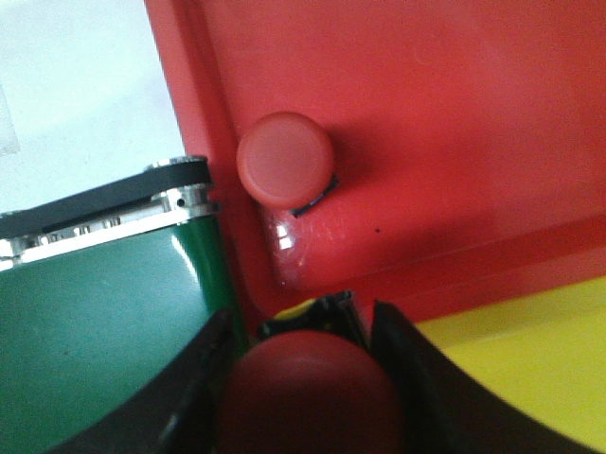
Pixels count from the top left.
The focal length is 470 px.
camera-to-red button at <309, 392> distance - 0.088 metres
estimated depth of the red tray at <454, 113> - 0.254 metres
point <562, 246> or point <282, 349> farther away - Point <562, 246>
